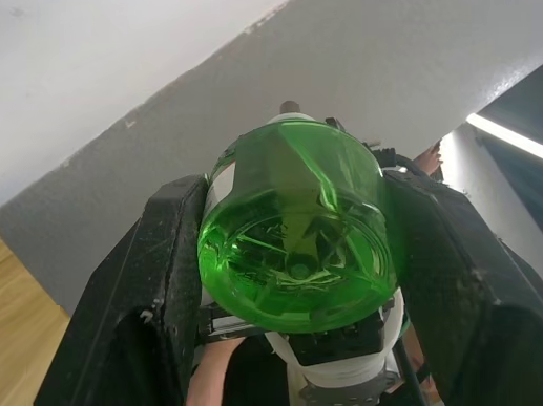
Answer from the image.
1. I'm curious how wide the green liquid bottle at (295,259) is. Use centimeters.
~3.5 centimeters.
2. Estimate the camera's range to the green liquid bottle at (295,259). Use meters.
~0.083 meters.
